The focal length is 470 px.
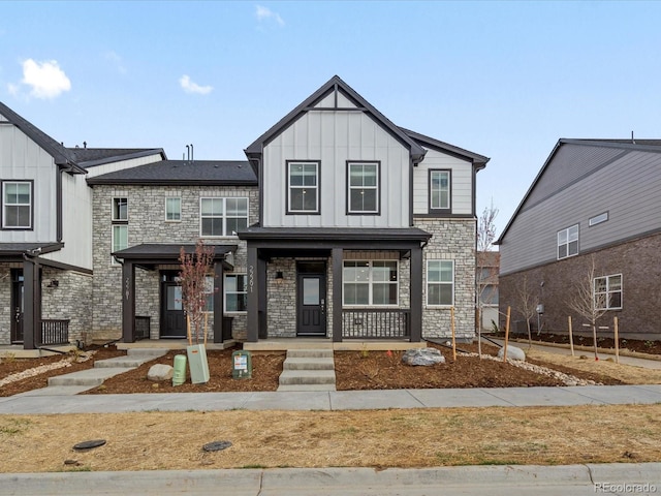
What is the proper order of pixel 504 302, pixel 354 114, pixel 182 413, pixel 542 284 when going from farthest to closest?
pixel 504 302 → pixel 542 284 → pixel 354 114 → pixel 182 413

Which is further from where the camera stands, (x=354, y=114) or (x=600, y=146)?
(x=600, y=146)

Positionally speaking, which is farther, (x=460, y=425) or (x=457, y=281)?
(x=457, y=281)

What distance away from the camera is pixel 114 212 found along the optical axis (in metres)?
16.9

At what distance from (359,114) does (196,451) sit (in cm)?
1155

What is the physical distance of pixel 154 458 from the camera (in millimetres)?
5316

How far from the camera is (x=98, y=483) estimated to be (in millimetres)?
4832

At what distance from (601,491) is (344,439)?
2.81 meters

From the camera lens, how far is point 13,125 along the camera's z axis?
15.2m

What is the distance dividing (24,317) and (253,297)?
6.87 metres

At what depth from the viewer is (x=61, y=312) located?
612 inches

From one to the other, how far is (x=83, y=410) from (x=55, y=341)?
27.6 ft

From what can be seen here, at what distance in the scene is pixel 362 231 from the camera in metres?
13.8

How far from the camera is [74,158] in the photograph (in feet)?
58.4

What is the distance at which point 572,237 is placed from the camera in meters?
22.8

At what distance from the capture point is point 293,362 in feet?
37.2

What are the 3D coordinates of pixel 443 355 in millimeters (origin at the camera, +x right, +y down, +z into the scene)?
(2938, 2804, 12227)

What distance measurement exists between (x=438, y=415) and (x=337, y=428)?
1.68m

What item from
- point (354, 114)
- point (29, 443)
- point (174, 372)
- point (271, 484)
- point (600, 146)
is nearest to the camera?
point (271, 484)

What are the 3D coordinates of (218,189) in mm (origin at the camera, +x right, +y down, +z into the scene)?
(-3974, -2069, 16688)

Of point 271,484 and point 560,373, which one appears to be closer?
point 271,484

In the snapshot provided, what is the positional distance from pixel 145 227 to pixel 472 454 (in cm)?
1416

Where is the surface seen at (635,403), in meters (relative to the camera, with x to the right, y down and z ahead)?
(5.24, 2.67, 8.08)
